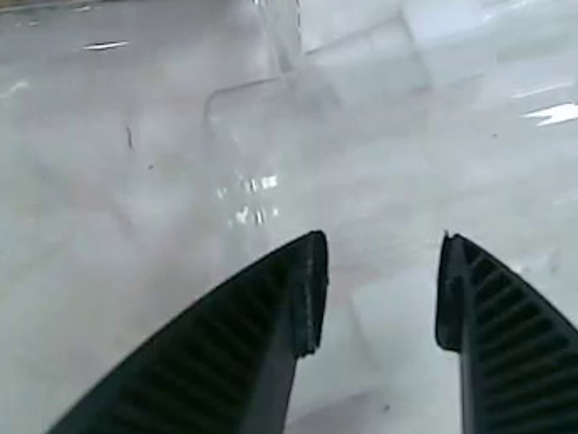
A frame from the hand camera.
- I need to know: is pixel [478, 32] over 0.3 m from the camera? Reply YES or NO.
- NO.
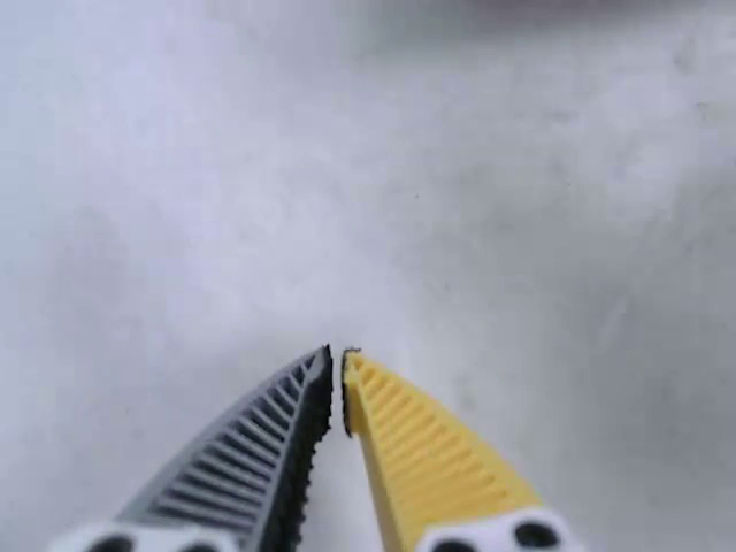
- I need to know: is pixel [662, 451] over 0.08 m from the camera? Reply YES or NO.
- YES.
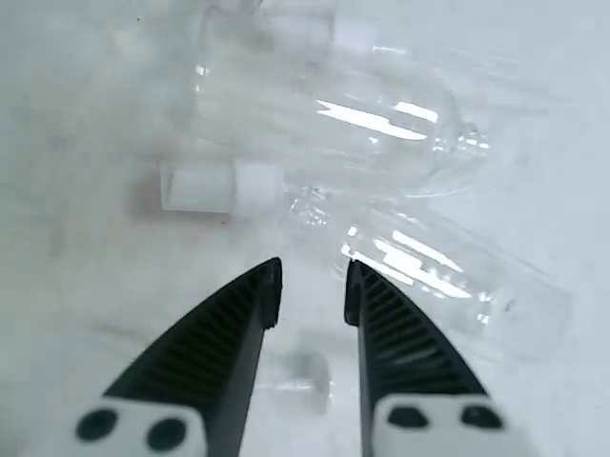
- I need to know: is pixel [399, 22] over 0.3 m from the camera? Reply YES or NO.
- NO.
